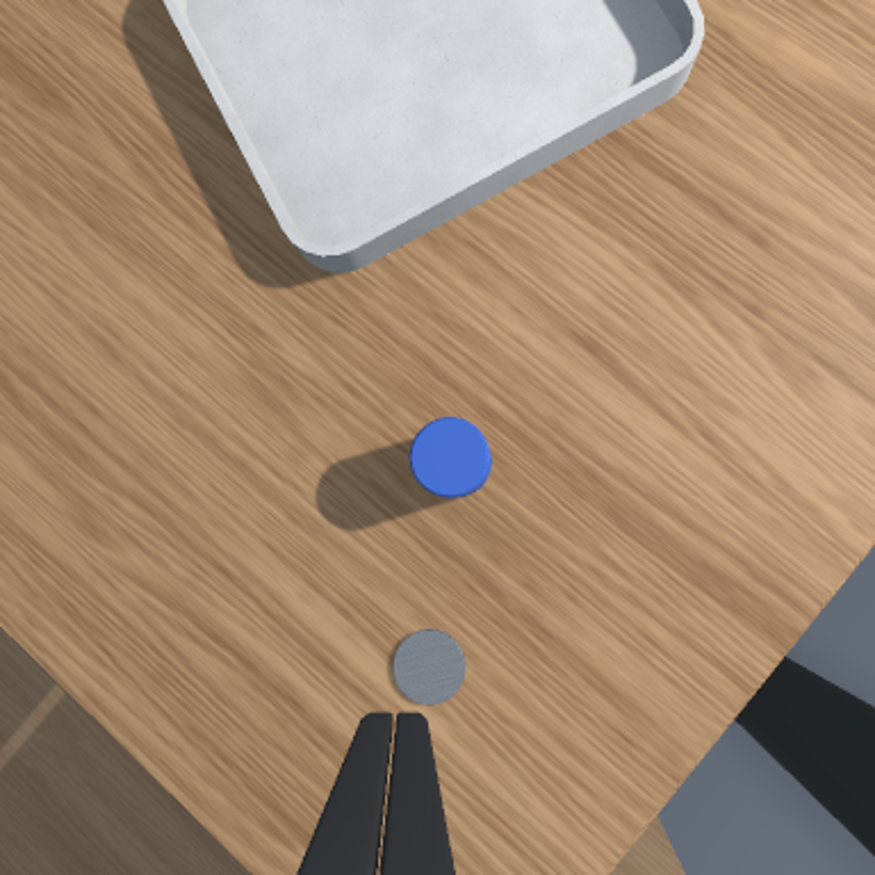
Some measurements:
Distance from the fingertips to the cylinder at x=450, y=459: 10.3 cm.
The tray at x=422, y=101 is located 22.3 cm from the end effector's fingertips.
To line up with point x=867, y=381, the gripper must shift right.
